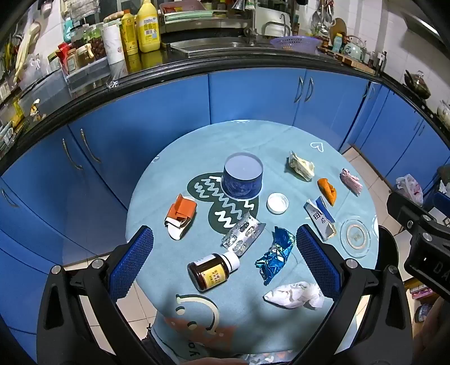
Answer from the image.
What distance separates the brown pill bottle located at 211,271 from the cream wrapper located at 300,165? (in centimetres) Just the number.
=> 26.9
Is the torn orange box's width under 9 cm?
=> Yep.
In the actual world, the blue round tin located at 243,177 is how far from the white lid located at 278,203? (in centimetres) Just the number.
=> 8.8
